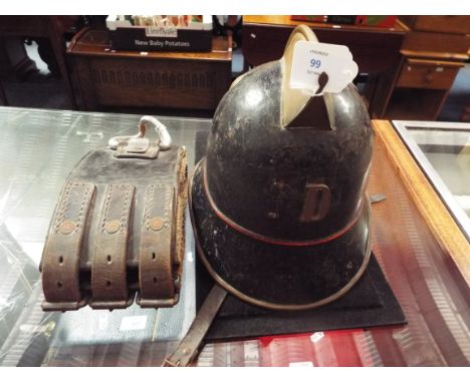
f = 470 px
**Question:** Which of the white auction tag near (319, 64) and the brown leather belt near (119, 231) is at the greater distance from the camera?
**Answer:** the brown leather belt

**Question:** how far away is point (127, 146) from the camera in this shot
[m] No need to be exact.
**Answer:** 0.76 m

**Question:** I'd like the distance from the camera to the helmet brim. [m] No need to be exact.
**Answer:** 0.64 m

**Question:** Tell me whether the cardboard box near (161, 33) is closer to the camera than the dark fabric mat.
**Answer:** no

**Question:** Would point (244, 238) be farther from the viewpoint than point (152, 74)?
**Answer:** no

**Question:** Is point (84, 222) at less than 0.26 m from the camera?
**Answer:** no

